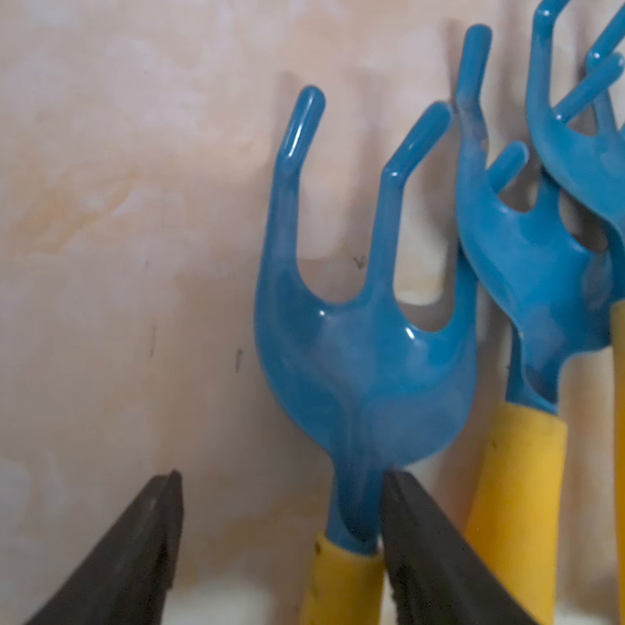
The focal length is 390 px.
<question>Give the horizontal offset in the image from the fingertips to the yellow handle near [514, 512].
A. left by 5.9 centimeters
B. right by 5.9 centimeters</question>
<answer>B</answer>
